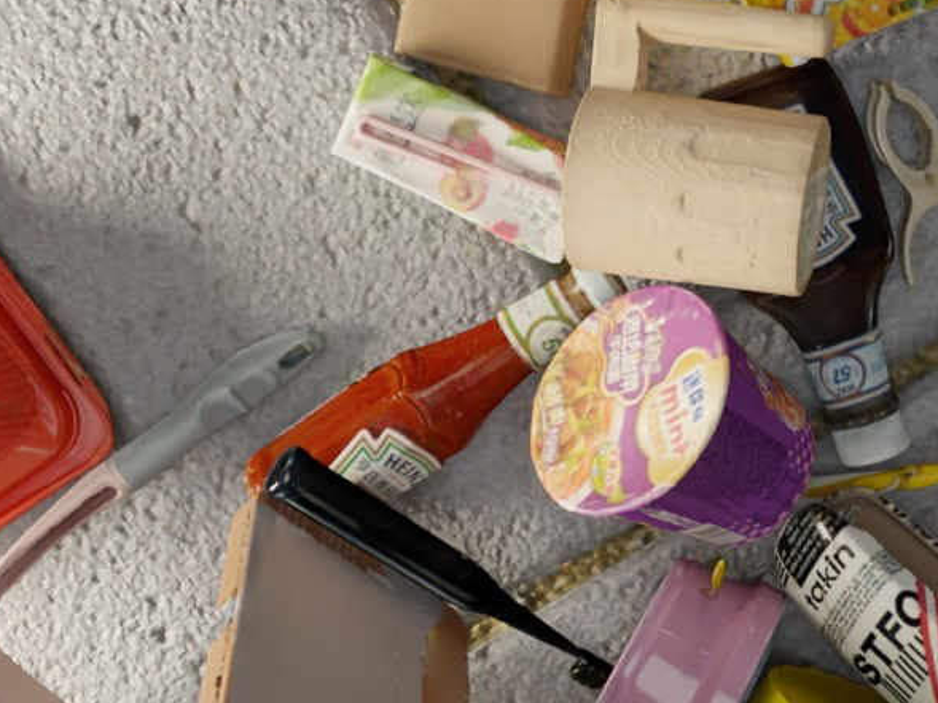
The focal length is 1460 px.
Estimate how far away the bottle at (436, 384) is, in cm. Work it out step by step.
Opposite edges: (257, 493), (576, 270)
Actual size ≈ 18.9 cm
Size in the image = sqrt((576 - 257)^2 + (493 - 270)^2) = 389 px
Distance from the camera = focal length * actual size / size in the image = 1460 * 18.9 / 389 = 70.9 cm
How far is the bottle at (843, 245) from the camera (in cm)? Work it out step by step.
Opposite edges: (776, 65), (864, 467)
Actual size ≈ 19.9 cm
Size in the image = sqrt((864 - 776)^2 + (467 - 65)^2) = 412 px
Distance from the camera = focal length * actual size / size in the image = 1460 * 19.9 / 412 = 70.5 cm
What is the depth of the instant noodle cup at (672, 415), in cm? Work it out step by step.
Opposite edges: (529, 429), (811, 429)
Actual size ≈ 13.2 cm
Size in the image = 811 - 529 = 282 px
Distance from the camera = focal length * actual size / size in the image = 1460 * 13.2 / 282 = 68.3 cm
